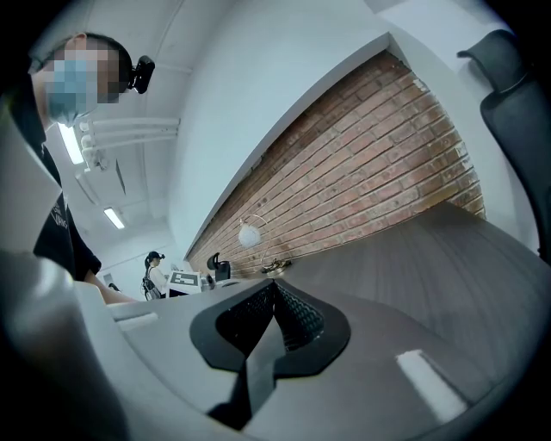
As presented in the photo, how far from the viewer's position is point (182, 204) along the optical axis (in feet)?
5.937

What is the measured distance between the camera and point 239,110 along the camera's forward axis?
63.4 centimetres

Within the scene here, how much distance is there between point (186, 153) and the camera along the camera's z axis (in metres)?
1.277

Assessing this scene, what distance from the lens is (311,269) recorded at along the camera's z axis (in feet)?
1.880

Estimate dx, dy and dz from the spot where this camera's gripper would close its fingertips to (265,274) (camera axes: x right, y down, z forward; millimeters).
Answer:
(-60, 309, 680)

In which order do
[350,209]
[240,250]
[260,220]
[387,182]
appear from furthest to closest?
[240,250] > [260,220] > [350,209] > [387,182]

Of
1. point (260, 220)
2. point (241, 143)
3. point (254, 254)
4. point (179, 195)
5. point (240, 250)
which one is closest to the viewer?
point (241, 143)

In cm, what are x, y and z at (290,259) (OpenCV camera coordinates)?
(10.0, 29.4, 87.7)

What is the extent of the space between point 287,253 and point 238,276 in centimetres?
95.2

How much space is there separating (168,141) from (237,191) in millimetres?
1970

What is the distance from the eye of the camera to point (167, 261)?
343.2cm

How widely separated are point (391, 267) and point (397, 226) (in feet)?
0.842

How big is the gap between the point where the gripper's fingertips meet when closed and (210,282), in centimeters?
21.0

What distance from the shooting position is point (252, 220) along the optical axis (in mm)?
1025

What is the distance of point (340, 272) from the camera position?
0.415 m

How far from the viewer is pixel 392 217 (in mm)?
453

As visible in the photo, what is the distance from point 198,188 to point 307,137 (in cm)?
118.1

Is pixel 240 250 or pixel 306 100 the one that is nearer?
pixel 306 100

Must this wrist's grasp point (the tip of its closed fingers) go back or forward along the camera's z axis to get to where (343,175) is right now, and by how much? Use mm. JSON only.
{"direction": "forward", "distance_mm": 438}

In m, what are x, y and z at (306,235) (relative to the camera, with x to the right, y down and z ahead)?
(0.178, 0.108, 0.757)

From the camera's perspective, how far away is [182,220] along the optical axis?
2.090 meters

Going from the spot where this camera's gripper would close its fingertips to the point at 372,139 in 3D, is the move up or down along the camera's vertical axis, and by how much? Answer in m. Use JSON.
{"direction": "up", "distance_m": 0.376}

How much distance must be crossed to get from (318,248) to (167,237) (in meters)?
4.915

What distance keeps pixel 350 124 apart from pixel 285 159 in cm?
38.1

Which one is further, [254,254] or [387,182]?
[254,254]

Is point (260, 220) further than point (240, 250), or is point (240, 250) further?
point (240, 250)

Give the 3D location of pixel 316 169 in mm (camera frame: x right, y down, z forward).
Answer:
(201, -242, 613)
